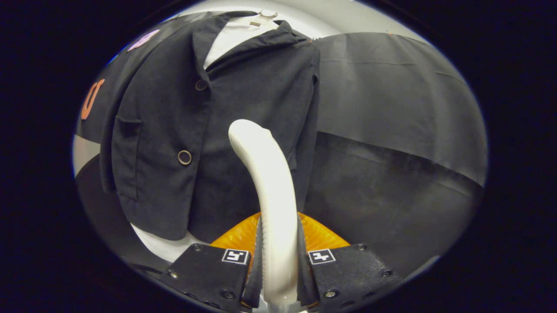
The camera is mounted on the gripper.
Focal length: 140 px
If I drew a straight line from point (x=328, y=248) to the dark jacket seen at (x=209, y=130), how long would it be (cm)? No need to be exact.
20 cm
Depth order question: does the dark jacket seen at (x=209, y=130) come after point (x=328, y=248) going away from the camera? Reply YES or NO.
YES
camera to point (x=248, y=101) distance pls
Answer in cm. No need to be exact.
17 cm
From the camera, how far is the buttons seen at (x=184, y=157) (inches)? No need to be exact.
6 in
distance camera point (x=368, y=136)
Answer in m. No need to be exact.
0.32 m
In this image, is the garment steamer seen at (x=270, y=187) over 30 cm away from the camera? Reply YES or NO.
NO
